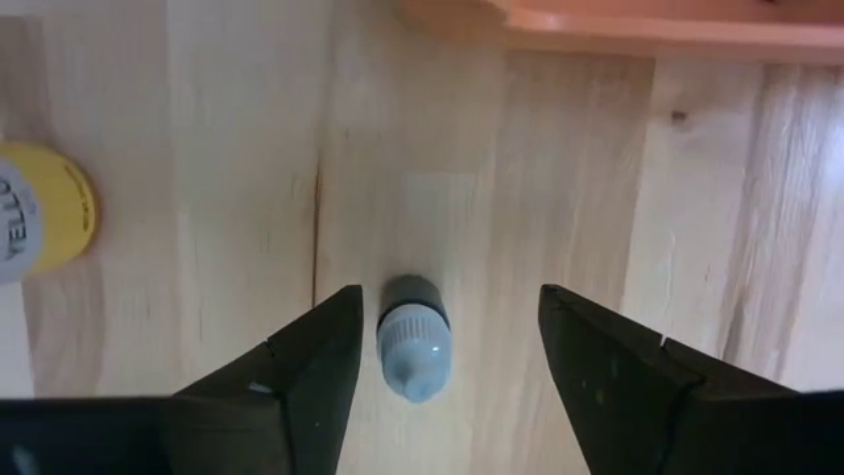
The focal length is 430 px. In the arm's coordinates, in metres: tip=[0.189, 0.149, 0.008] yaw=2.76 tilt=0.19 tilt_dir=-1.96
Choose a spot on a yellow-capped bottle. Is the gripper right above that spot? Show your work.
Yellow-capped bottle: at (38, 226)
Spot straight below the gripper: (455, 285)
Error right in the image ≈ -0.098 m
Error up in the image ≈ 0.022 m
Image right, in the arm's axes = (cos(yaw), sin(yaw)) = (cos(2.76), sin(2.76)) = (-0.928, 0.372)
Image up, in the arm's axes = (-sin(yaw), cos(yaw)) = (-0.372, -0.928)
Move = error right * image right + error up * image up = -0.098 * (-0.928, 0.372) + 0.022 * (-0.372, -0.928) = (0.083, -0.057) m
Target = tip + move = (0.189, 0.149) + (0.083, -0.057) = (0.272, 0.092) m
Distance to move = sqrt(0.083^2 + (-0.057)^2) = 0.101 m
Lined up (within 0.02 m)? 0.101 >= 0.02, so no
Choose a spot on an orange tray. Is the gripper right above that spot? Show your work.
Orange tray: at (633, 20)
Spot straight below the gripper: (455, 285)
Error right in the image ≈ 0.024 m
Error up in the image ≈ 0.059 m
Image right, in the arm's axes = (cos(yaw), sin(yaw)) = (cos(2.76), sin(2.76)) = (-0.928, 0.372)
Image up, in the arm's axes = (-sin(yaw), cos(yaw)) = (-0.372, -0.928)
Move = error right * image right + error up * image up = 0.024 * (-0.928, 0.372) + 0.059 * (-0.372, -0.928) = (-0.044, -0.046) m
Target = tip + move = (0.189, 0.149) + (-0.044, -0.046) = (0.145, 0.103) m
Distance to move = sqrt((-0.044)^2 + (-0.046)^2) = 0.064 m
Lined up (within 0.02 m)? 0.064 >= 0.02, so no
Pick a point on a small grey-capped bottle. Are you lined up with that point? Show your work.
Small grey-capped bottle: at (412, 334)
Spot straight below the gripper: (455, 285)
Error right in the image ≈ -0.012 m
Error up in the image ≈ -0.002 m
Image right, in the arm's axes = (cos(yaw), sin(yaw)) = (cos(2.76), sin(2.76)) = (-0.928, 0.372)
Image up, in the arm's axes = (-sin(yaw), cos(yaw)) = (-0.372, -0.928)
Move = error right * image right + error up * image up = -0.012 * (-0.928, 0.372) + (-0.002) * (-0.372, -0.928) = (0.012, -0.003) m
Target = tip + move = (0.189, 0.149) + (0.012, -0.003) = (0.201, 0.146) m
Distance to move = sqrt(0.012^2 + (-0.003)^2) = 0.012 m
Lined up (within 0.02 m)? 0.012 < 0.02, so yes
